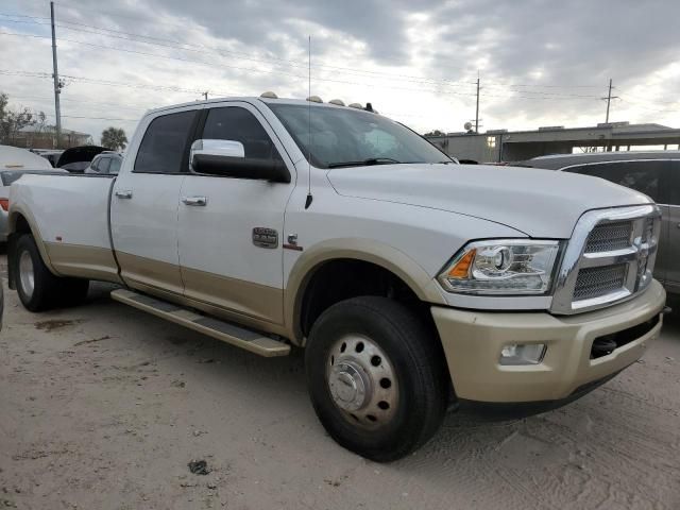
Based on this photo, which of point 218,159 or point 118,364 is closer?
point 218,159

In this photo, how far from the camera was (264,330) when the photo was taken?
371cm

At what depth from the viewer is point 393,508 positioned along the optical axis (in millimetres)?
2682

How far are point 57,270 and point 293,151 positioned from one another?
3270 millimetres

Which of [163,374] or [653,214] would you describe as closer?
[653,214]

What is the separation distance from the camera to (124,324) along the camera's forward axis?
562 centimetres

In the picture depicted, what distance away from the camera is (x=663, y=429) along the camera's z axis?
3.48m

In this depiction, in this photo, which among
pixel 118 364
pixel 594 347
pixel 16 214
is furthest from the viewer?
pixel 16 214

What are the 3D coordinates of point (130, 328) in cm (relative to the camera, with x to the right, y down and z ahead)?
(-195, 69, 547)

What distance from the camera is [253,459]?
310cm

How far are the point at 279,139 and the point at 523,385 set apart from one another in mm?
2004

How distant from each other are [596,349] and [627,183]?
368cm

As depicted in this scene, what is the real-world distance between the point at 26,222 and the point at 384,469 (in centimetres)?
478

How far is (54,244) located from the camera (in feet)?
18.0

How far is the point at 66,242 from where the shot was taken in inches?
211

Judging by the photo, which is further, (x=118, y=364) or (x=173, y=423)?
(x=118, y=364)

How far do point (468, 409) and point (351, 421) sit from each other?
26.7 inches

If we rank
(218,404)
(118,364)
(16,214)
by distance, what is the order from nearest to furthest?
(218,404)
(118,364)
(16,214)

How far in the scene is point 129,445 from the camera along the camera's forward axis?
3.22 m

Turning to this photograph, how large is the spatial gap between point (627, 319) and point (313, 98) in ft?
8.90

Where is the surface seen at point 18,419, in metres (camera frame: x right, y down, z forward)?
(-1.92, 0.98, 3.51)

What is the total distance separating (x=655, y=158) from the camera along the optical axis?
5.62m

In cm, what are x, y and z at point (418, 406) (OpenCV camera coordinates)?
(36, 70, 273)
